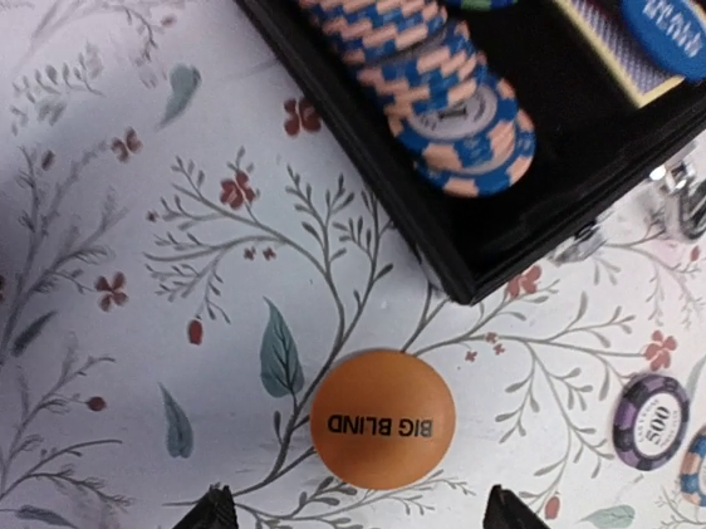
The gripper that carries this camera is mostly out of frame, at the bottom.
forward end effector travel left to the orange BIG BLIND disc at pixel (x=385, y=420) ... 4.3 centimeters
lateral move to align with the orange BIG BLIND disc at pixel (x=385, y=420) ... right 0.8 centimeters
